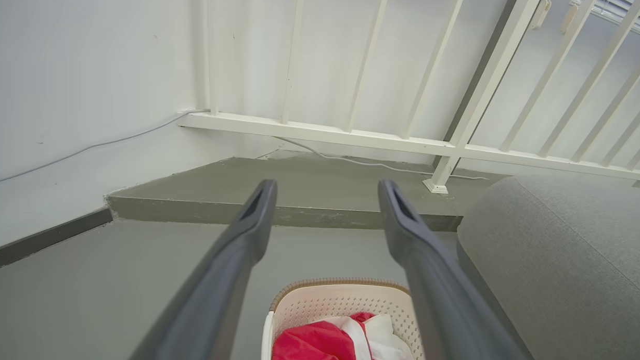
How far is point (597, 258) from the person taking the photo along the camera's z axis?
1.273ft

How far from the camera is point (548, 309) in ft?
1.403

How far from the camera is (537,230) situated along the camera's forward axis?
47.7cm

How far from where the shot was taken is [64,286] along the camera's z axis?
479mm

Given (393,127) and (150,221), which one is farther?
(393,127)

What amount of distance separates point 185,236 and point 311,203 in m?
0.340

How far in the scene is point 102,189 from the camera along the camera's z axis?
1.910 ft

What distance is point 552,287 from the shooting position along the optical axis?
428mm

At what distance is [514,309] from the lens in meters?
0.490

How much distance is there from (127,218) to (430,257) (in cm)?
78.2

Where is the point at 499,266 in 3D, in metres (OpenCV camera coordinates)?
(0.383, 0.186, 0.539)

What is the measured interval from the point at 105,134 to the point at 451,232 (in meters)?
0.997

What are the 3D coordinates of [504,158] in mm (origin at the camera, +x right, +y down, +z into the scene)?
(654, -75, 889)

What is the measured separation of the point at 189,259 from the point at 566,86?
1360 mm

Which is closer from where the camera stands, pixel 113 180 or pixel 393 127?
pixel 113 180

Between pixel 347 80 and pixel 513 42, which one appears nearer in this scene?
pixel 513 42

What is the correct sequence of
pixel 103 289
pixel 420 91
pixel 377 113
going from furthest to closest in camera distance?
pixel 377 113, pixel 420 91, pixel 103 289

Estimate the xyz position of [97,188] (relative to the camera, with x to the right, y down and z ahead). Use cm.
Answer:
(-51.6, 1.9, 56.9)

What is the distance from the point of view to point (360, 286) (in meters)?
0.474

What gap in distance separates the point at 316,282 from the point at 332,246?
26.8 cm

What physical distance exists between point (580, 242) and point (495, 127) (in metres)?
0.753

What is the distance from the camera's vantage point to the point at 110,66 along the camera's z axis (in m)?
0.473

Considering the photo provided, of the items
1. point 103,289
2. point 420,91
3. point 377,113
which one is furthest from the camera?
point 377,113
